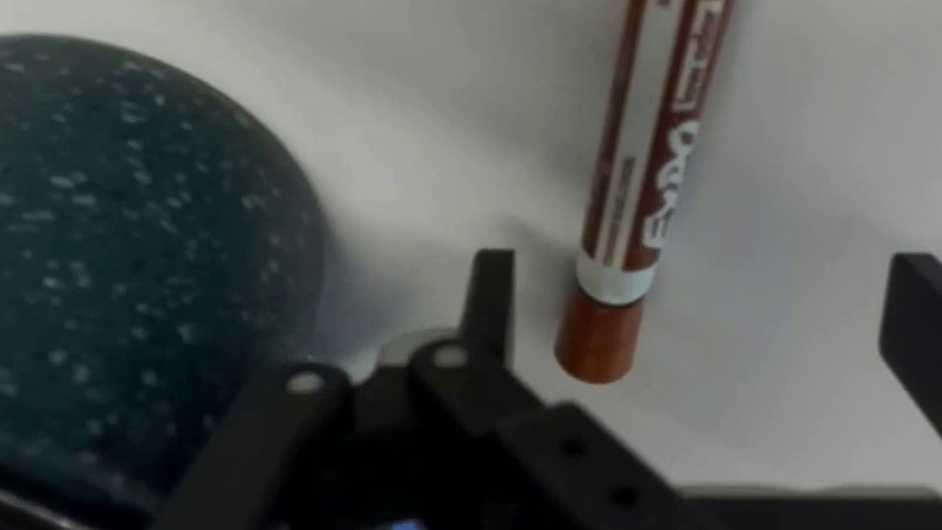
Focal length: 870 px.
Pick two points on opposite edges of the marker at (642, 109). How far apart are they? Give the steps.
Actual size ≈ 1.7 cm
Edges: (609, 100), (699, 125)
Apparent size = √((699 - 609)² + (125 - 100)²) = 93 px
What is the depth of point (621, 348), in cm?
20.0
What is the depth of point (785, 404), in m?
0.230
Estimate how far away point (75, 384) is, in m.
0.106
